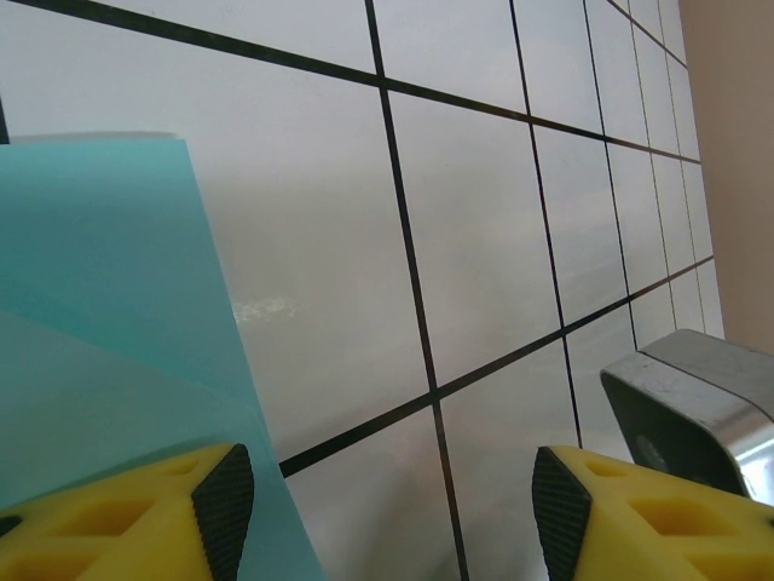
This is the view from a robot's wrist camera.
Estimate the gripper-frame move that brings the fingertips to the paper at (110, 304). Measure in cm.
Left: 5.3 cm, up: 3.1 cm, forward: 0.9 cm.
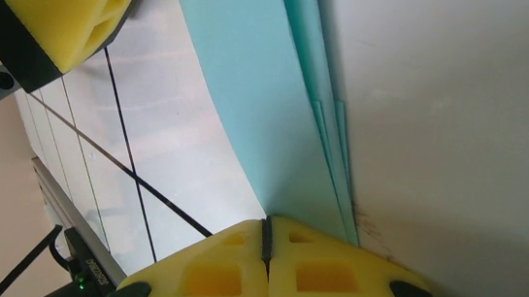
Estimate the gripper-frame move that brings the fingertips to the turquoise paper at (242, 38). Measure in cm.
Left: 0.6 cm, up: 4.7 cm, forward: 1.2 cm.
